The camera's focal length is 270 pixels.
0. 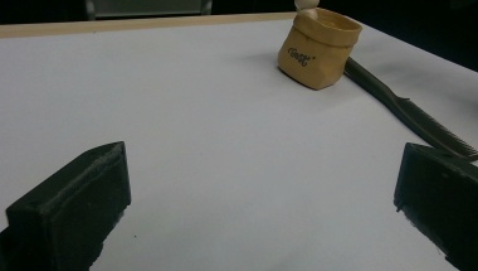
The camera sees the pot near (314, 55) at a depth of 12.4 inches.
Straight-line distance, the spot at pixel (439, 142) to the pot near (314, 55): 6.4 inches.
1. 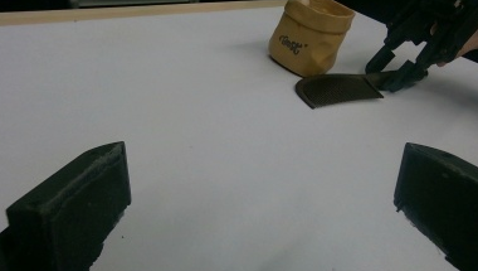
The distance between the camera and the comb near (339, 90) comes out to 12.4 inches.
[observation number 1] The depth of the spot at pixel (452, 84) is 16.2 inches.
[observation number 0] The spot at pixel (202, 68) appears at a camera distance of 12.9 inches.
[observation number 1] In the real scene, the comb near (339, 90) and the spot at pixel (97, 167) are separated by 11.6 inches, point to point.
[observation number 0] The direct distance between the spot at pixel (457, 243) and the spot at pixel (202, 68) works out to 11.6 inches.
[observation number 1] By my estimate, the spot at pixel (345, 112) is 11.5 inches from the camera.
